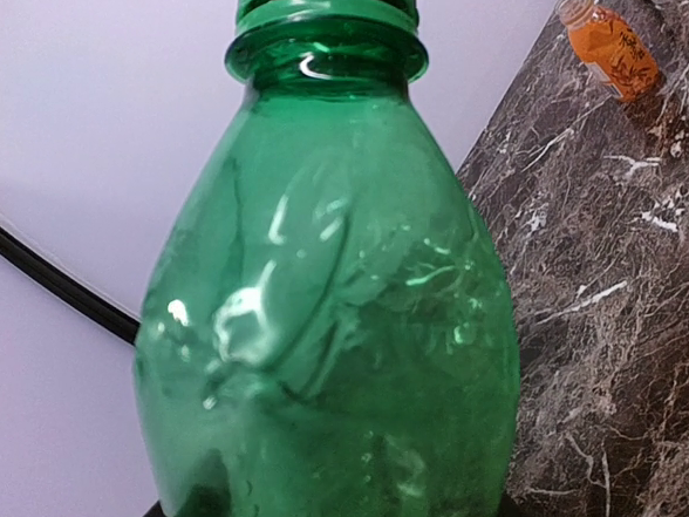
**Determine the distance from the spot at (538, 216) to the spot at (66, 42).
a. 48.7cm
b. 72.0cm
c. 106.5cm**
b

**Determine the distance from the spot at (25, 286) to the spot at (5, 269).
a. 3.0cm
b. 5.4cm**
b

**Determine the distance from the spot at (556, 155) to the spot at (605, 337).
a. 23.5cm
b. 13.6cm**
a

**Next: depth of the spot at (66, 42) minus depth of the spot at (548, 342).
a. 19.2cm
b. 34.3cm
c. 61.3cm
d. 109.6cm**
a

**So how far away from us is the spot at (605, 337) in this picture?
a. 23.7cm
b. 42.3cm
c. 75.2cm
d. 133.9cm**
a

